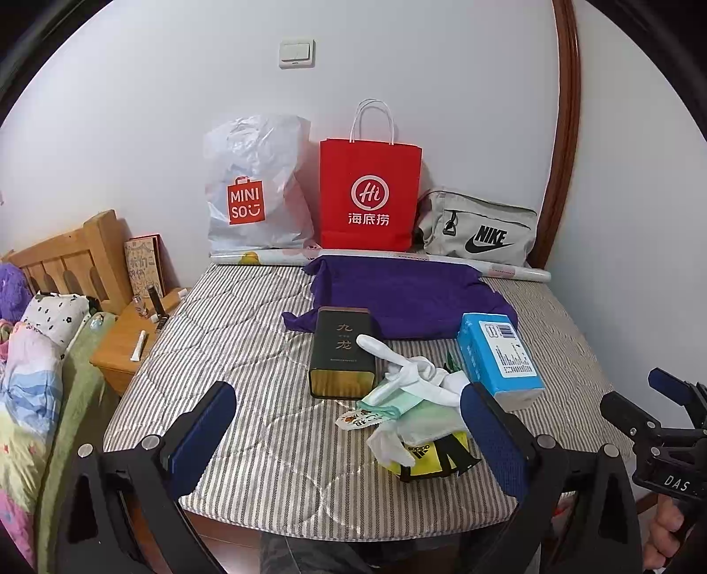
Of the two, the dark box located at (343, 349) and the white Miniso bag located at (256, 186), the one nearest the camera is the dark box.
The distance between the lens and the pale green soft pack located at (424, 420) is eleven inches.
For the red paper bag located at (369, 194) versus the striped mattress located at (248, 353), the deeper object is the red paper bag.
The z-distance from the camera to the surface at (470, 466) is nine inches.
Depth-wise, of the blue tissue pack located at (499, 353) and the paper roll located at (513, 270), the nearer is the blue tissue pack.
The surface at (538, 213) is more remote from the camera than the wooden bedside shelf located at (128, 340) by four inches.
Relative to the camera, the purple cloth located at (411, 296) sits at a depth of twenty-one inches.
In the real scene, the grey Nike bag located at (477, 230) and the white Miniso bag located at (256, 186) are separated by twenty-one inches, point to point.
